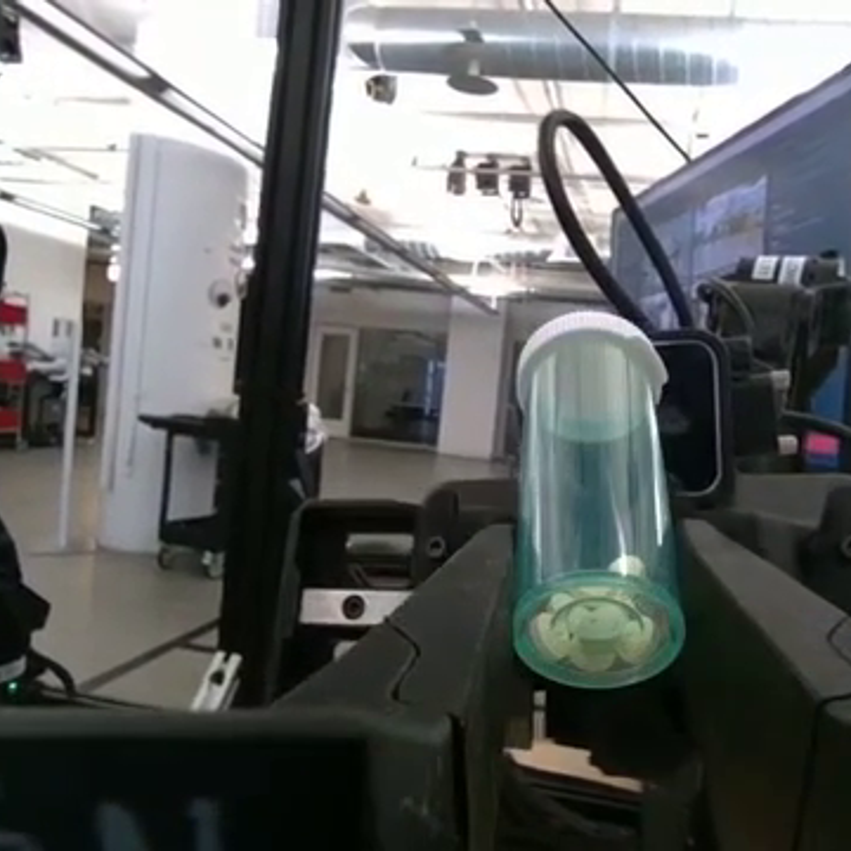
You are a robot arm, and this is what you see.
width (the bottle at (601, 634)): 0.020 meters.
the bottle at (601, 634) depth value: 0.092 meters.
